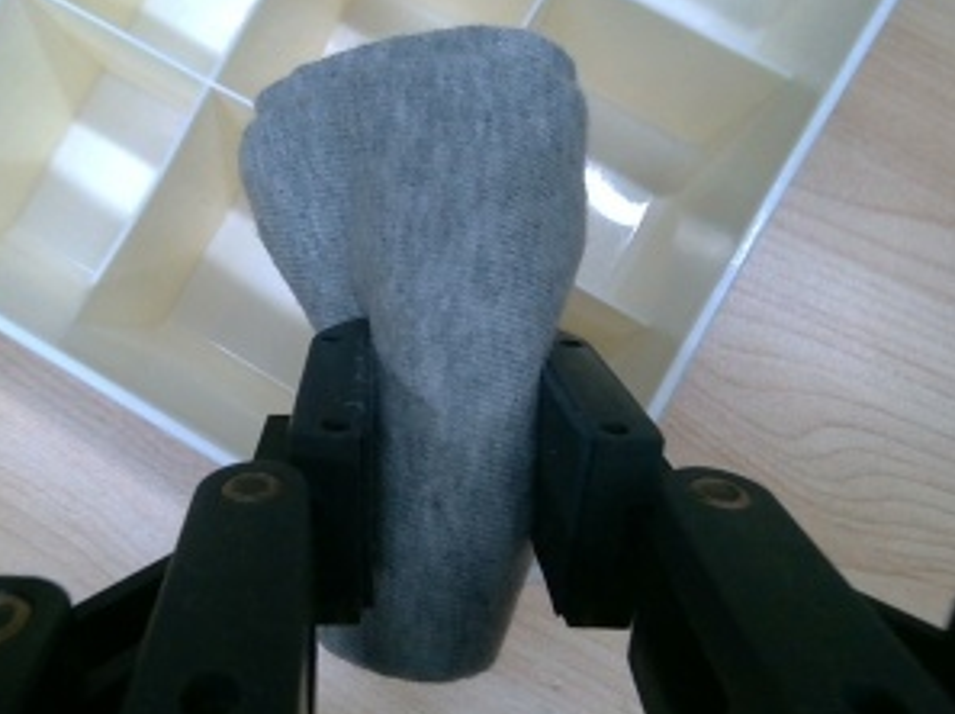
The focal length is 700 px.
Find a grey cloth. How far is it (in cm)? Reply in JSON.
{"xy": [416, 139], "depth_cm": 8.4}
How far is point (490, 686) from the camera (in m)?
0.20
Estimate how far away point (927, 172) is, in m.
0.20
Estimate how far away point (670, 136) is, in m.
0.20
